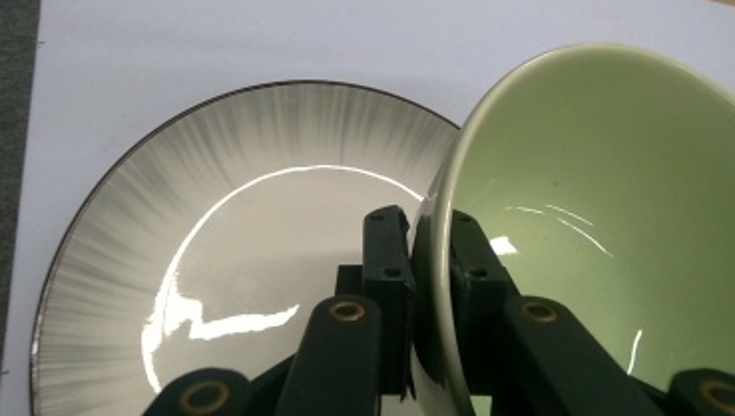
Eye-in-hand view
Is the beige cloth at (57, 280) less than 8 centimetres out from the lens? I don't see any beige cloth in this image.
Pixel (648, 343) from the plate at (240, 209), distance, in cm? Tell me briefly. Between pixel (648, 343) and the plate at (240, 209), the distance is 15 centimetres.
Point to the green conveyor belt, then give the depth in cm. No green conveyor belt in view, so I can't say.
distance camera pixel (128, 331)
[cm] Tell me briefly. Relative to the camera, pixel (128, 331) sits at a depth of 13 centimetres.
